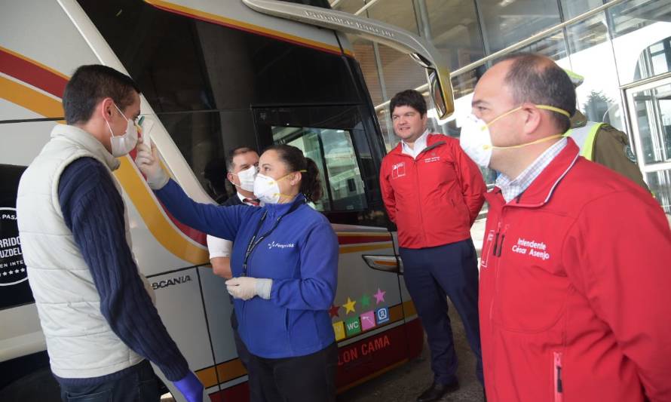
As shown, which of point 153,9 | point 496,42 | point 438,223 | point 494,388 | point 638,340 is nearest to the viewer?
point 638,340

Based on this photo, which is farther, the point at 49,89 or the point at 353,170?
the point at 353,170

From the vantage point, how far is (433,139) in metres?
3.05

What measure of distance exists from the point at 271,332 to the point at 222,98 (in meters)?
1.40

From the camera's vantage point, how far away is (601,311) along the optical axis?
1.00 m

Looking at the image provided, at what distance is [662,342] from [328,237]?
4.14 feet

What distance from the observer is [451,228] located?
290 centimetres

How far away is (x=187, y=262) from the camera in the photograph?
233cm

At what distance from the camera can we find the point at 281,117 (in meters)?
2.78

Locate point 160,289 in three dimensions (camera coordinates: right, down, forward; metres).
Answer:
(-0.89, 0.45, 2.22)

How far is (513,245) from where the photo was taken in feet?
3.97

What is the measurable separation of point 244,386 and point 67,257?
152 centimetres

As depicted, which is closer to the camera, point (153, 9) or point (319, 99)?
point (153, 9)

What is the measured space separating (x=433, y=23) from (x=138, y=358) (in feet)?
33.8

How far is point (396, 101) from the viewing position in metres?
3.15

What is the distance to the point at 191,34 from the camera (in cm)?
250

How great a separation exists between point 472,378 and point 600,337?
2.58m

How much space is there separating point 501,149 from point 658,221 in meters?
0.47

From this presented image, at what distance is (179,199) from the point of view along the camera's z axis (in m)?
2.03

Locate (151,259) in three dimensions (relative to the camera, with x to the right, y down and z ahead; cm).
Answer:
(-92, 30, 220)

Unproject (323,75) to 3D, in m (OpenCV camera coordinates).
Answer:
(-0.09, -0.86, 3.02)

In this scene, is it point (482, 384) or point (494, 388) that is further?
point (482, 384)

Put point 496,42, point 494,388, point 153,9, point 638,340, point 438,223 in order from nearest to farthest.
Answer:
point 638,340, point 494,388, point 153,9, point 438,223, point 496,42
